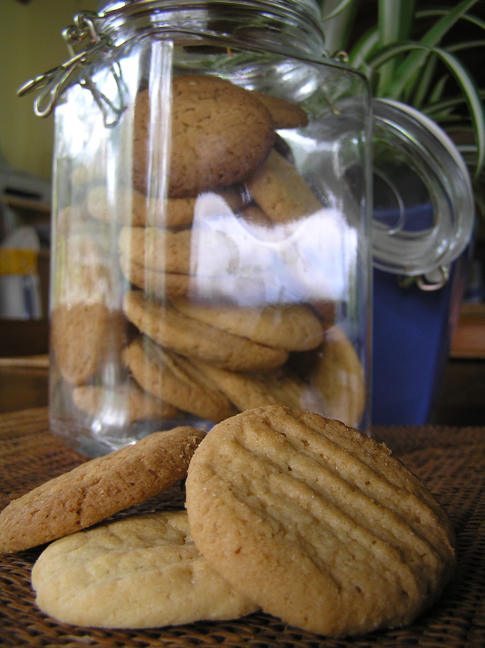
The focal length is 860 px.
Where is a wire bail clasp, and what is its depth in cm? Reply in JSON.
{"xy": [79, 72], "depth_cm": 35.5}
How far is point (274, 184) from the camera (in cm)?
32.1
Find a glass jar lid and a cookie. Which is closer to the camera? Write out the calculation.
Glass jar lid: pixel (418, 192), depth ≈ 41.7 cm
Cookie: pixel (316, 523), depth ≈ 22.5 cm
Compare the depths: 22.5 < 41.7
Closer: cookie
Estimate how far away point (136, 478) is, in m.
0.244
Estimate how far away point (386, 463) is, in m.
0.247
